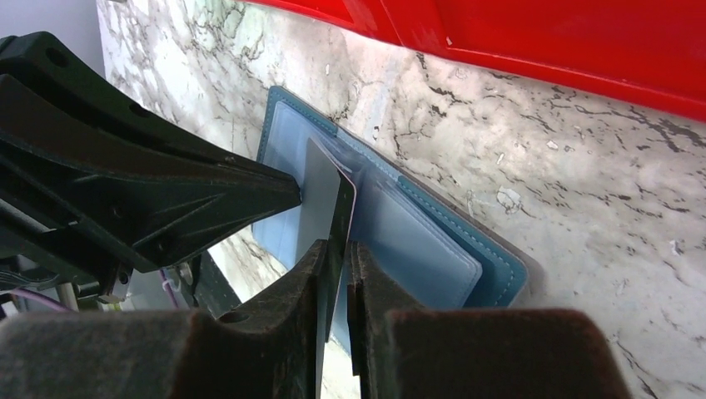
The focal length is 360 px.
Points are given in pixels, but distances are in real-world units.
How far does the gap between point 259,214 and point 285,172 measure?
0.98 inches

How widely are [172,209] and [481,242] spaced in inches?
5.26

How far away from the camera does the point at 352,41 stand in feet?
0.491

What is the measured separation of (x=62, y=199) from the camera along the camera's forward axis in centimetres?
13.3

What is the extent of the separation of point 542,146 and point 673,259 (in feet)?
0.138

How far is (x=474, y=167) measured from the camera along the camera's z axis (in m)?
0.121

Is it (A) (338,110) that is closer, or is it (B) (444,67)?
(B) (444,67)

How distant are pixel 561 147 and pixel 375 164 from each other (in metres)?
0.072

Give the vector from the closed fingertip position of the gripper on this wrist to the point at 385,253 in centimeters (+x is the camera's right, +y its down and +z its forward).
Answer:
(1.9, 0.3, 0.4)

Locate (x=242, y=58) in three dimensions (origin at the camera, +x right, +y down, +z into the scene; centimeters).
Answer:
(-6.9, -8.7, 21.9)

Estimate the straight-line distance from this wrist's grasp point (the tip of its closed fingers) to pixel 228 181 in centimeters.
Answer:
5.9

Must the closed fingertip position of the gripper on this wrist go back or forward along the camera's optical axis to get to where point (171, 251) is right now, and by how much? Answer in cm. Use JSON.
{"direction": "forward", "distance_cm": 3.0}

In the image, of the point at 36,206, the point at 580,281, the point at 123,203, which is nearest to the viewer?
the point at 580,281

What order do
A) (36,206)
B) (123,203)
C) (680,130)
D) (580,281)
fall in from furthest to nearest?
(123,203)
(36,206)
(580,281)
(680,130)

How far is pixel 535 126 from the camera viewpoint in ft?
0.342

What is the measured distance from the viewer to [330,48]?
16.1 cm

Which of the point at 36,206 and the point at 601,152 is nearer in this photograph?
the point at 601,152

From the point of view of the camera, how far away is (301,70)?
7.04 inches

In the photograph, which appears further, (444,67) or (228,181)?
(228,181)

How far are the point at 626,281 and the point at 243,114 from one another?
21.5 cm

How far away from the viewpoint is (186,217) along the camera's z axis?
0.168 meters

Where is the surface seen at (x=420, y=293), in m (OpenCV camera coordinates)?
(0.026, 0.036, 0.143)

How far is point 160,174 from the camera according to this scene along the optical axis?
144 mm

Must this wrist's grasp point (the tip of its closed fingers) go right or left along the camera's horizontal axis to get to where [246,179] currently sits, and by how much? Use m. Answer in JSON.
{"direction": "left", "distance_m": 0.044}

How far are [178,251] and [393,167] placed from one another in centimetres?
11.6

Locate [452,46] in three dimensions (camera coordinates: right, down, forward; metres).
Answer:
(0.021, -0.035, 0.080)

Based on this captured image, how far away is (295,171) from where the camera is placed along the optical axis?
0.623 ft
